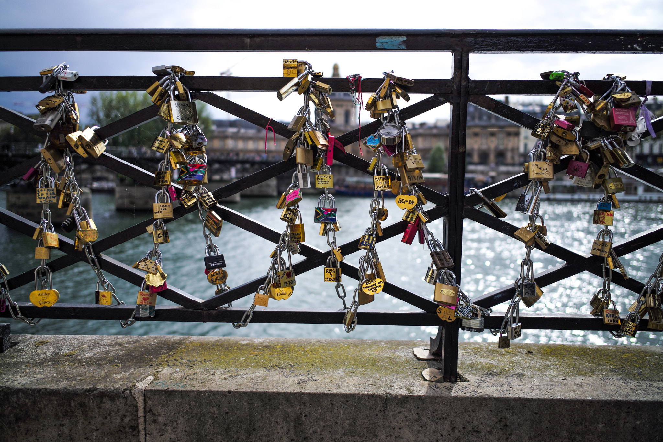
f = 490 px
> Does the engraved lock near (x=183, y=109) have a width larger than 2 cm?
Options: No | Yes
Yes
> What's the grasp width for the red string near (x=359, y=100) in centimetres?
1.3 cm
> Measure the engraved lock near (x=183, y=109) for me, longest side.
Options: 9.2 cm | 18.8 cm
9.2 cm
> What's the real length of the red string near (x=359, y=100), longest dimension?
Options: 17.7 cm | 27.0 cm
17.7 cm
